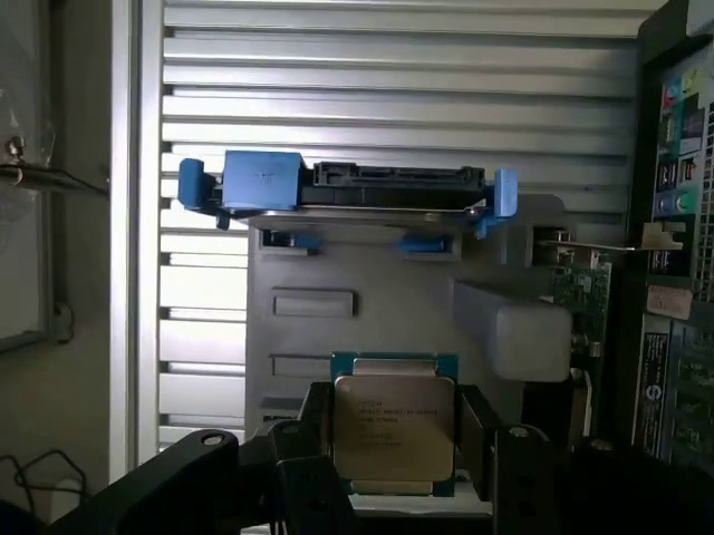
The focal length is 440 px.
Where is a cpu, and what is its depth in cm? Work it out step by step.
Location: (393, 429)
Edges: (392, 492), (394, 353)
Span in pixels = √((394 − 392)² + (492 − 353)²) = 139 px
Physical span ≈ 4.4 cm
Distance = focal length × physical span / span in pixels = 440 × 4.4 / 139 = 13.9 cm
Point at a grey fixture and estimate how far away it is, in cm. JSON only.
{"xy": [425, 274], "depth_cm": 30.3}
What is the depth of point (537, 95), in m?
0.302
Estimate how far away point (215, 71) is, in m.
0.310
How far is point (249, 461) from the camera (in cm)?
10.2
